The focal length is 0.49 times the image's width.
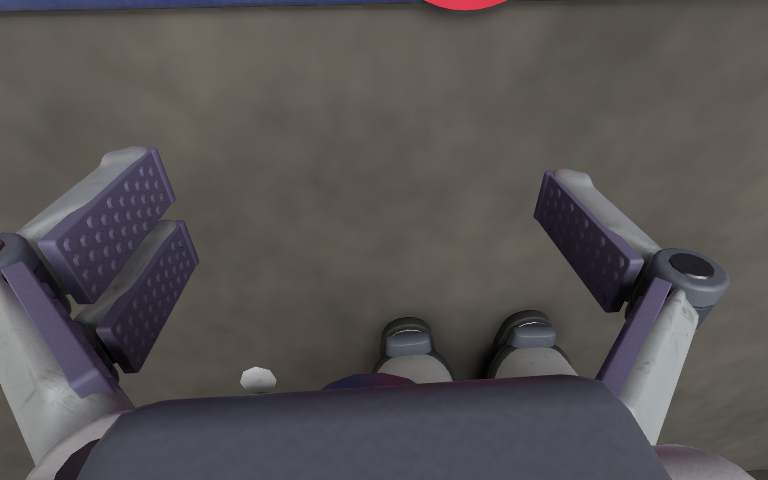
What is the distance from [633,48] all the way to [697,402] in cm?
70.6

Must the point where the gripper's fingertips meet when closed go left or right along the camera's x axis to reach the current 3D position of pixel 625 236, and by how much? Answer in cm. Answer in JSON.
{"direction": "right", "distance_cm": 6.8}

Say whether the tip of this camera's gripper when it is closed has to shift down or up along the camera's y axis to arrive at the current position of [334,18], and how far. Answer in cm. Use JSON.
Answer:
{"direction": "up", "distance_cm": 16.6}

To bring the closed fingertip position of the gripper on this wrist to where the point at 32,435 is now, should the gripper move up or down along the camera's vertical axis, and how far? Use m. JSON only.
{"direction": "down", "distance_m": 0.039}

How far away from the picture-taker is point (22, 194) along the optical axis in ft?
1.275

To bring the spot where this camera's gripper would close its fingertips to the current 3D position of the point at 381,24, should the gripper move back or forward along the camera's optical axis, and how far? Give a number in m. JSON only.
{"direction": "forward", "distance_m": 0.188}

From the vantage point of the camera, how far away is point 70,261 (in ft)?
0.268

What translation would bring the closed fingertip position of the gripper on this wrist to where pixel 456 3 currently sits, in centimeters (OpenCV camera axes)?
(6.3, -16.9, 16.8)

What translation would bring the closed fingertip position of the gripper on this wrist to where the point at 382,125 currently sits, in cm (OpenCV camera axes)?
(0.6, -9.6, 23.9)

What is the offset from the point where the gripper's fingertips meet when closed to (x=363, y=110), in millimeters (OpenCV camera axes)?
(-12, -107, 229)

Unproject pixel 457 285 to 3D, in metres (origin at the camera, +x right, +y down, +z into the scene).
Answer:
(0.095, 0.059, 0.503)

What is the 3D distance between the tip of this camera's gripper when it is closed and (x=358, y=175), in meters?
0.274

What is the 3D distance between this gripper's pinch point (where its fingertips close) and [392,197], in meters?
0.289

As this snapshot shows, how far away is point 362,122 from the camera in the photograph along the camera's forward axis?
0.368 meters

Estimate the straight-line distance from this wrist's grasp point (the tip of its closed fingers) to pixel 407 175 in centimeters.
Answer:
27.9

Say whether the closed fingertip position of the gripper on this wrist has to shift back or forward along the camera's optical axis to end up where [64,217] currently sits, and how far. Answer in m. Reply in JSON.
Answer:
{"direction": "back", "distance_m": 0.047}

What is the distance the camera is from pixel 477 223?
0.446m

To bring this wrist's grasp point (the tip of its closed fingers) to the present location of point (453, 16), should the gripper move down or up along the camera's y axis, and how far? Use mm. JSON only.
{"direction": "up", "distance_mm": 170}

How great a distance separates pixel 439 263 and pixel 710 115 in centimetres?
31.2

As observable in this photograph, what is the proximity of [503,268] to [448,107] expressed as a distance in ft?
0.731
